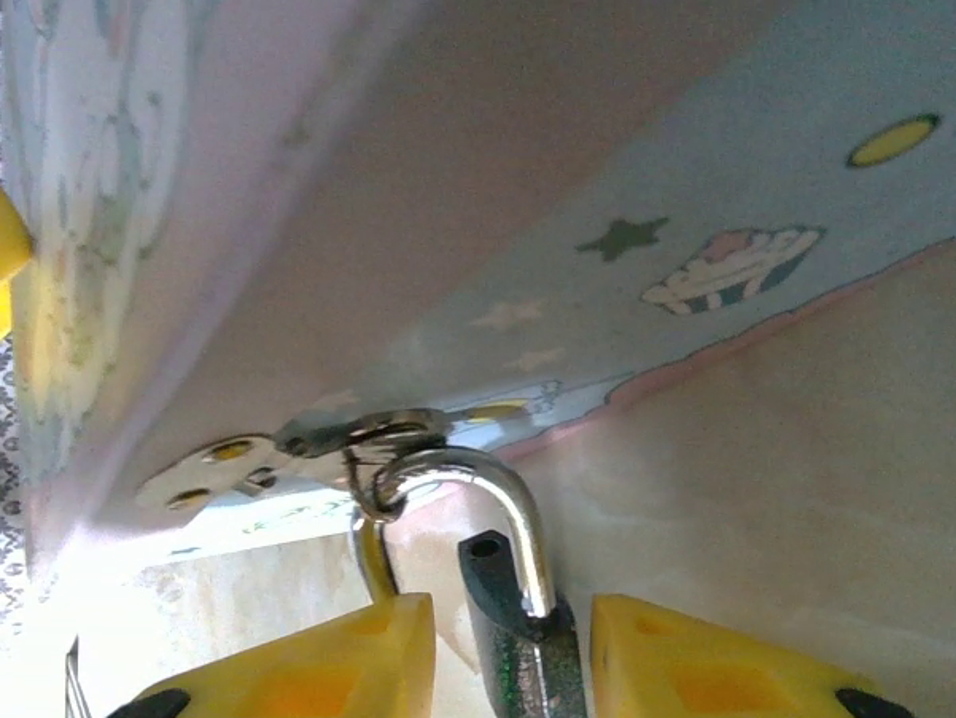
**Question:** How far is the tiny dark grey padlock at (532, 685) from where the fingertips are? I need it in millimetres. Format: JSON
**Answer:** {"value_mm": 14}

